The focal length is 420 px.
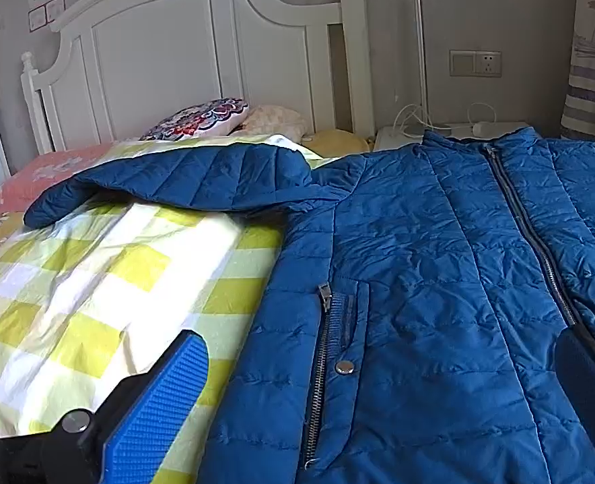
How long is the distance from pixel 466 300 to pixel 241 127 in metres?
1.016

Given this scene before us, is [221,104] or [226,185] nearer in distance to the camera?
[226,185]

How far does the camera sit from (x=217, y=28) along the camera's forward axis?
49.46 inches

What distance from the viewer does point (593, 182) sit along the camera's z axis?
44.5 centimetres

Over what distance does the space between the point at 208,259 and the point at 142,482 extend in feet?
1.231

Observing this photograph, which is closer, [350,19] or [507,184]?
[507,184]

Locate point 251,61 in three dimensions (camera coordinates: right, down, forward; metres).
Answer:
(-0.173, -0.593, 1.290)

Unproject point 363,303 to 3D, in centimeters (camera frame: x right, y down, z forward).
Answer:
(5.6, 5.3, 34.9)

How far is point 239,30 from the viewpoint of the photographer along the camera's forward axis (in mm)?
1245

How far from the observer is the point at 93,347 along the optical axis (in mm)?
323

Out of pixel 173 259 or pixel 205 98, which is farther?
pixel 205 98

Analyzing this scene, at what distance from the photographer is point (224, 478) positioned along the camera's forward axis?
22.4 centimetres

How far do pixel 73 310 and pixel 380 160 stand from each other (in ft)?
1.556

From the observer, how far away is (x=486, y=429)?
21.2 cm

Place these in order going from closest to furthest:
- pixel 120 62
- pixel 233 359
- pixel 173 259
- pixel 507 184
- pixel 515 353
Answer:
pixel 515 353
pixel 233 359
pixel 173 259
pixel 507 184
pixel 120 62

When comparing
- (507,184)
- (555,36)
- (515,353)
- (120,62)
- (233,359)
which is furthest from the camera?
(120,62)

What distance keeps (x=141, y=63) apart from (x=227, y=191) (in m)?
1.154

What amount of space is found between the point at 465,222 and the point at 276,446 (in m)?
0.318

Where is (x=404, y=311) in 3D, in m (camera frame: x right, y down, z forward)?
(0.086, 0.057, 0.328)

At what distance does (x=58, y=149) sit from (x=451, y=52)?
1.683 metres

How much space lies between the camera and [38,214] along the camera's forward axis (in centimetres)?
52.7

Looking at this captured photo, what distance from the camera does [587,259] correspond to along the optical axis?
0.320 m

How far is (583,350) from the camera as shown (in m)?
0.080
